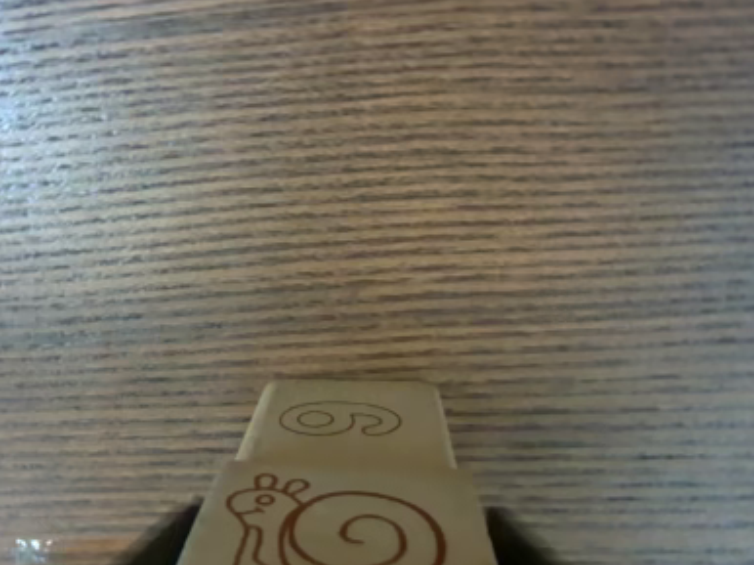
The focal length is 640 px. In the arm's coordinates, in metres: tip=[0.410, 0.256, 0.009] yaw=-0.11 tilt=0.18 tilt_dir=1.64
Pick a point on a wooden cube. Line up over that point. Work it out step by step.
Wooden cube: at (352, 423)
Going straight down, the gripper lands at: (345, 467)
Offset right in the picture ≈ 0.001 m
Offset up in the picture ≈ 0.017 m
Picture right, in the arm's axes = (cos(yaw), sin(yaw)) = (cos(-0.11), sin(-0.11)) = (0.994, -0.110)
Picture up, in the arm's axes = (-sin(yaw), cos(yaw)) = (0.110, 0.994)
Move = offset right · picture right + offset up · picture up = 0.001 · (0.994, -0.110) + 0.017 · (0.110, 0.994) = (0.003, 0.017) m
New position = tip + move = (0.410, 0.256) + (0.003, 0.017) = (0.413, 0.273) m
Length of the move = √(0.003² + 0.017²) = 0.017 m
Lined up before moving (within 0.02 m)? 0.017 < 0.02, so yes
